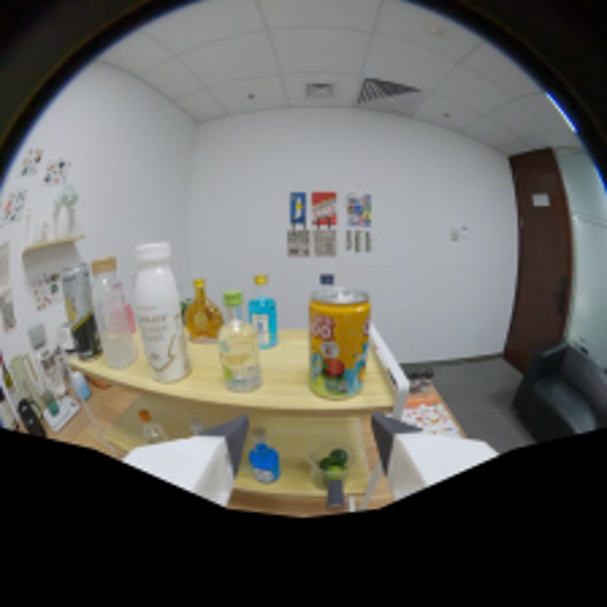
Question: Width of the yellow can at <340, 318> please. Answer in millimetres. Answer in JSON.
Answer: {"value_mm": 49}

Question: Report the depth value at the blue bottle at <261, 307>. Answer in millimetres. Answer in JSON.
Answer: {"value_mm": 304}

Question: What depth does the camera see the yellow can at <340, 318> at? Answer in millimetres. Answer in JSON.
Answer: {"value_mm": 186}

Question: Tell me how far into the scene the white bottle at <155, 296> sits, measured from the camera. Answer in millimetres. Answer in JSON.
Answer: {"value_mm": 200}

